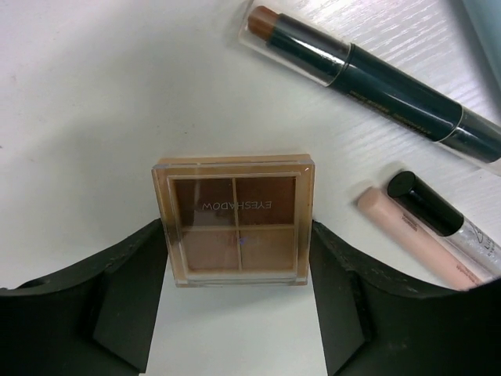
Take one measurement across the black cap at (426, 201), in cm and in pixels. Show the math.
True size ≈ 1.3 cm
Endpoints: (415, 216), (435, 191)
Size in the image = √((435 − 415)² + (216 − 191)²) = 32 px
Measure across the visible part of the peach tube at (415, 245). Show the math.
True size ≈ 1.3 cm
Endpoints: (409, 252), (427, 233)
Size in the image = √((427 − 409)² + (252 − 233)²) = 26 px
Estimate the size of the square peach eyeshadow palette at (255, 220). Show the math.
True size ≈ 6.5 cm
Endpoints: (163, 222), (311, 219)
Size in the image = √((311 − 163)² + (222 − 219)²) = 148 px
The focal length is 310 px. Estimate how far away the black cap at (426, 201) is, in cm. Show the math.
Depth = focal length × true size / size in the image = 310 × 1.3 / 32 = 12.6 cm
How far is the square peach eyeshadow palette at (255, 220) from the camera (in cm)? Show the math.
Depth = focal length × true size / size in the image = 310 × 6.5 / 148 = 13.6 cm
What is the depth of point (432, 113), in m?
0.111
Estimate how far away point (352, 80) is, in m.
0.107
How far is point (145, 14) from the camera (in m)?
0.108
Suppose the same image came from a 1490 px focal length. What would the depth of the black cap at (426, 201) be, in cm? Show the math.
Depth = focal length × true size / size in the image = 1490 × 1.3 / 32 = 60.5 cm
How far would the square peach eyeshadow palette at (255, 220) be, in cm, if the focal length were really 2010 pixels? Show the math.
Depth = focal length × true size / size in the image = 2010 × 6.5 / 148 = 88.3 cm
